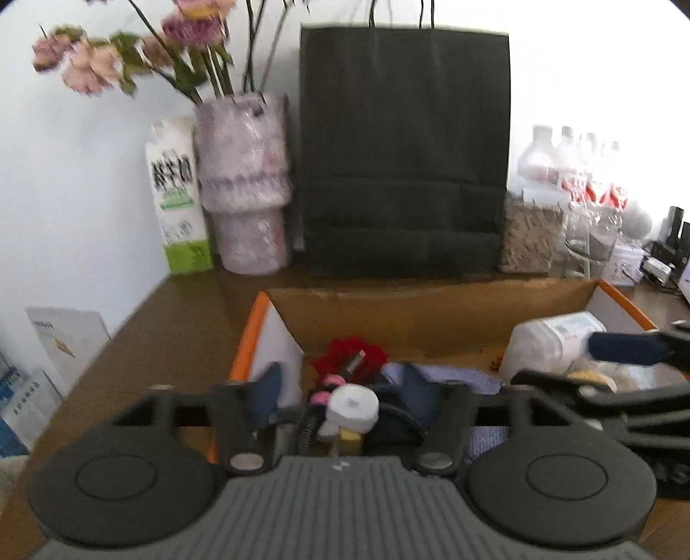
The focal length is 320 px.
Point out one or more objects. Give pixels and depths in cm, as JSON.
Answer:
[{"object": "milk carton", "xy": [177, 194], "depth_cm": 39.1}, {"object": "white charger plug", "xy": [352, 409], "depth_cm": 16.6}, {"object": "black paper bag", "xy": [403, 150], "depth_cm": 34.7}, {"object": "cardboard box", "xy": [413, 310], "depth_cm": 25.8}, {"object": "vase", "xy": [245, 185], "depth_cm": 36.0}]

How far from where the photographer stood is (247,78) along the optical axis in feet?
0.991

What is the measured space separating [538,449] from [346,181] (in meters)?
0.354

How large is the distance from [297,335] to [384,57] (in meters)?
0.319

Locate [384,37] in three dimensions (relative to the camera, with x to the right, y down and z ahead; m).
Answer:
(0.049, -0.292, 0.288)

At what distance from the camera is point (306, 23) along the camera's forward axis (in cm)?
34.6

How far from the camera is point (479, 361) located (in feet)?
0.876

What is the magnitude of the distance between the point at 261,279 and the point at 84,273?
20.60 inches

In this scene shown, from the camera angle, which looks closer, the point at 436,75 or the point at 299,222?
the point at 436,75

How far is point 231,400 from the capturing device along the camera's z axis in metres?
0.085

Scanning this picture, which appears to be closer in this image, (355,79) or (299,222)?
(355,79)

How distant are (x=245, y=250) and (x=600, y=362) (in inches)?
16.19

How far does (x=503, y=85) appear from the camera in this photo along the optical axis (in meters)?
0.283

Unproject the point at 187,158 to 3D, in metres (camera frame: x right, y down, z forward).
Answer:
(-0.209, -0.175, 0.373)

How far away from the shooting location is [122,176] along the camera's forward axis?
473 mm

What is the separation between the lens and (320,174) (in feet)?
1.198

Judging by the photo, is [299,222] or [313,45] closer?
[313,45]

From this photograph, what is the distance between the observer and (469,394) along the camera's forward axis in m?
0.089
